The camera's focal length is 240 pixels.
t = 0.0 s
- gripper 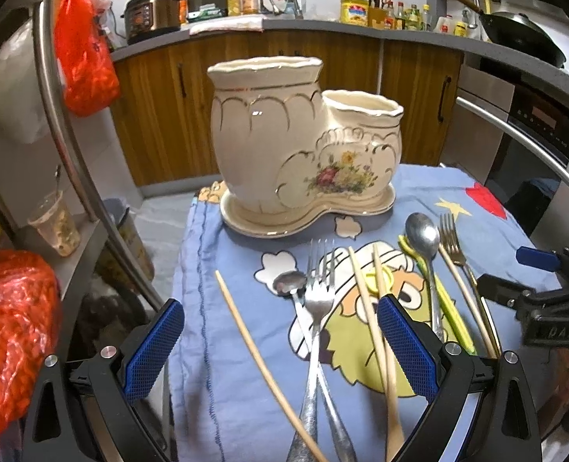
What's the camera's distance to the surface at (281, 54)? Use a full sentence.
In this image, the depth of the surface at (281, 54) is roughly 756 mm.
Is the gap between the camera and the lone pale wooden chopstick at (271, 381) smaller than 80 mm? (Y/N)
N
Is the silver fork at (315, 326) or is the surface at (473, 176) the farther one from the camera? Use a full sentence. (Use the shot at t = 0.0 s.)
Between the silver fork at (315, 326) and the surface at (473, 176), the object deeper in the scene is the surface at (473, 176).
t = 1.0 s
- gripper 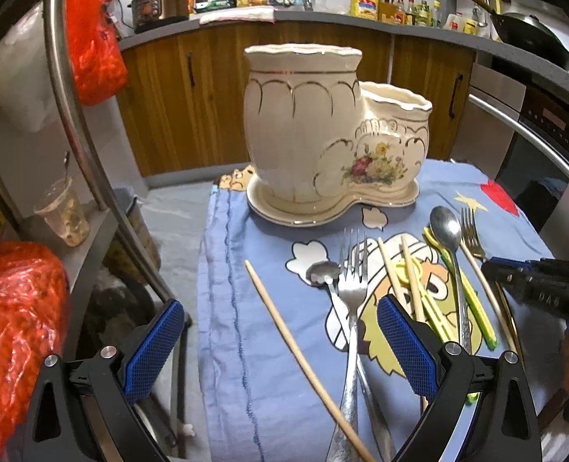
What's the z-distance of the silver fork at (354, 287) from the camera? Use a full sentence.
Relative to the camera, the silver fork at (354, 287) sits at a depth of 177 mm.
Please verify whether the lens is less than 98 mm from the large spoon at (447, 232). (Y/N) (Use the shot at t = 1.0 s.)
N
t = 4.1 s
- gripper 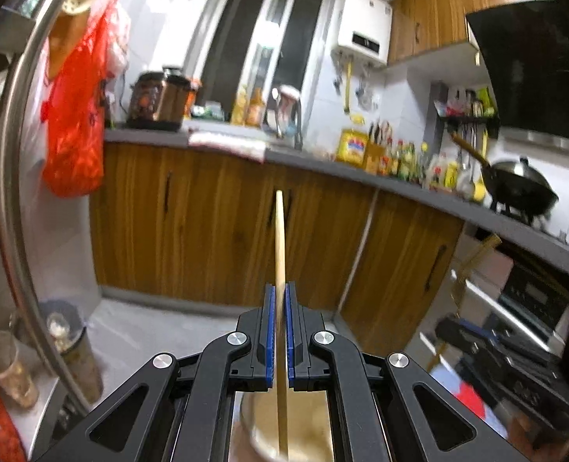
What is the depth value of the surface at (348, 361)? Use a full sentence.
By my estimate, the surface at (348, 361) is 66 mm from the camera.
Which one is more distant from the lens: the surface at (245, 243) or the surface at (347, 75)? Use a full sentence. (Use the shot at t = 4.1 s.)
Seen from the camera, of the surface at (245, 243) and the surface at (347, 75) the further one is the surface at (347, 75).
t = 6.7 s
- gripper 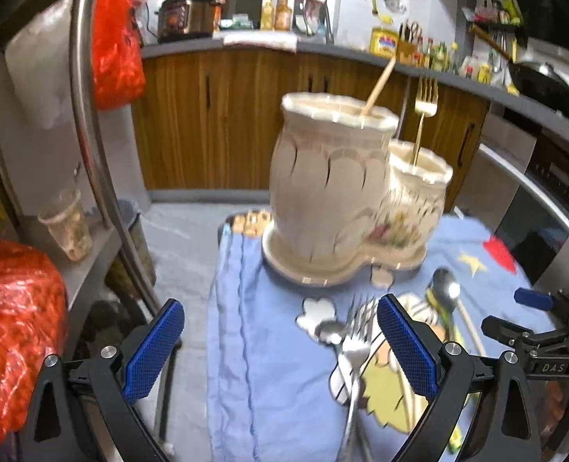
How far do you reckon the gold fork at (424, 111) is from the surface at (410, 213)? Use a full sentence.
The vector from the gold fork at (424, 111) to the surface at (410, 213) has a length of 128 mm.
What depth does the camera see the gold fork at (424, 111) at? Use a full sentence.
The gold fork at (424, 111) has a depth from the camera of 208 mm.
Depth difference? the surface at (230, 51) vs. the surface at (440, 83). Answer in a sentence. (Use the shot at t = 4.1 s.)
The distance from the camera to the surface at (230, 51) minus the distance to the surface at (440, 83) comes out to 170 mm.
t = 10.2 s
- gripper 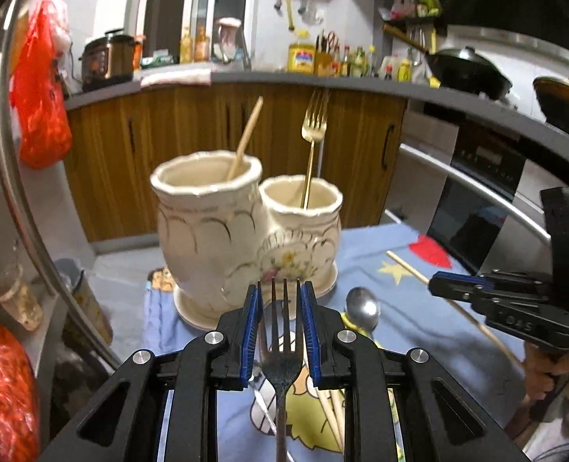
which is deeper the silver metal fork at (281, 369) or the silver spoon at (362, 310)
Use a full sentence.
Looking at the silver metal fork at (281, 369) and the silver spoon at (362, 310), the one further back is the silver spoon.
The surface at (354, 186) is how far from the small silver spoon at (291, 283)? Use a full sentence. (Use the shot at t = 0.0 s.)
From the small silver spoon at (291, 283) to the surface at (354, 186) it is 99 mm.
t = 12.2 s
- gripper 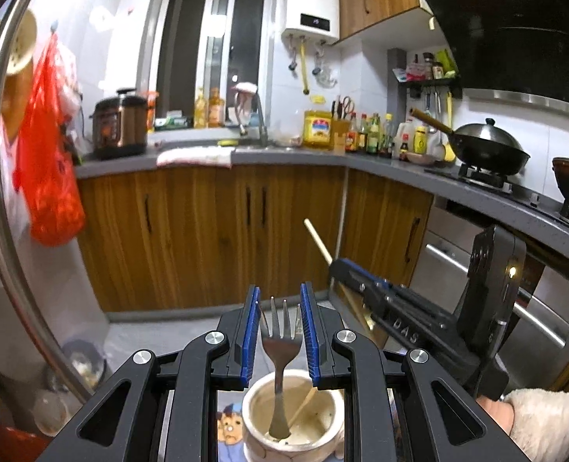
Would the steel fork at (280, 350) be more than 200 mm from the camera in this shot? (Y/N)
N
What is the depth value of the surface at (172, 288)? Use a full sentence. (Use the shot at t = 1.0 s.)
The estimated depth of the surface at (172, 288) from the camera is 745 mm.
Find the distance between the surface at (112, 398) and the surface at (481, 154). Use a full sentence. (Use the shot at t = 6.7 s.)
As the crow flies, the surface at (112, 398) to the surface at (481, 154) is 796 mm.
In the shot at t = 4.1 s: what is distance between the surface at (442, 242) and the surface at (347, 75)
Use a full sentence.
The distance separating the surface at (442, 242) and the surface at (347, 75) is roughly 1209 mm.
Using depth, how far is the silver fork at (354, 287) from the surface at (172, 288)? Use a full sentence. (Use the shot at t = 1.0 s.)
From the silver fork at (354, 287) to the surface at (172, 288) it is 732 mm.
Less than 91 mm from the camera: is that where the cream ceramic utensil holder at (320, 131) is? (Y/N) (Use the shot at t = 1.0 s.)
N
